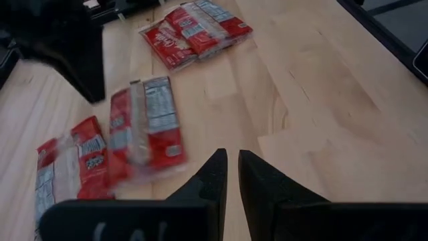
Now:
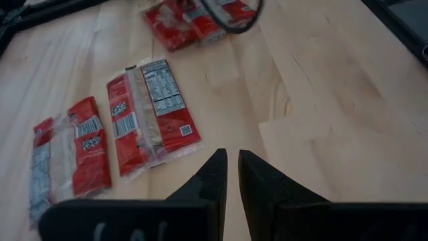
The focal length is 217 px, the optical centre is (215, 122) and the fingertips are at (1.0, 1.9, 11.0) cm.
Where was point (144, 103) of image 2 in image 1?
[140, 119]
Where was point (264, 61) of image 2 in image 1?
[261, 76]
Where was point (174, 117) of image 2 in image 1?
[166, 136]
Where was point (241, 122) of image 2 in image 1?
[239, 136]
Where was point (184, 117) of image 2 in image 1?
[176, 137]
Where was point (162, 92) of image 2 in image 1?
[159, 110]
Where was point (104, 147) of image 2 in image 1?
[107, 165]
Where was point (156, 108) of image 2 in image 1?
[151, 125]
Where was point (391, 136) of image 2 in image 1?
[389, 147]
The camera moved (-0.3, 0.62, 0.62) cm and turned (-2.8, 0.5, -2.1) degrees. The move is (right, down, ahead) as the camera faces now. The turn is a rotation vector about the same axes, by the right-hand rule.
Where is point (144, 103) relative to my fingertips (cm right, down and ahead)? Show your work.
Match in image 1: (140, 119)
Lens distortion: small
Without the rotation = (140, 119) rotated by (2.8, -0.5, 2.1) degrees = (138, 106)
Shift in x = 138 − 144 = -6 px, too small to triangulate
Depth ≈ 30.9 cm
Right of the camera = (x − centre x) × depth ÷ focal length = (144 − 215) × 30.9 ÷ 217 = -10.1 cm
Down from the camera = (y − centre y) × depth ÷ focal length = (103 − 122) × 30.9 ÷ 217 = -2.7 cm
From the fingertips = (right, down, depth) − fingertips = (-10.1, -2.7, 30.9) − (1.0, 1.9, 11.0) = (-11.1, -4.6, 19.9) cm
Would closing now pinch that exact spot? no
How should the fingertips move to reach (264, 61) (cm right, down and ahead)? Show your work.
Match in image 1: (261, 76)
Lens distortion: small
Without the rotation = (261, 76) rotated by (2.8, -0.5, 2.1) degrees = (261, 67)
Shift in y = 67 − 61 = 6 px, too small to triangulate
Depth ≈ 31.0 cm
Right of the camera = (x − centre x) × depth ÷ focal length = (264 − 215) × 31.0 ÷ 217 = 7.0 cm
Down from the camera = (y − centre y) × depth ÷ focal length = (61 − 122) × 31.0 ÷ 217 = -8.7 cm
From the fingertips = (right, down, depth) − fingertips = (7.0, -8.7, 31.0) − (1.0, 1.9, 11.0) = (6.0, -10.6, 20.0) cm
Would closing now pinch that exact spot? no
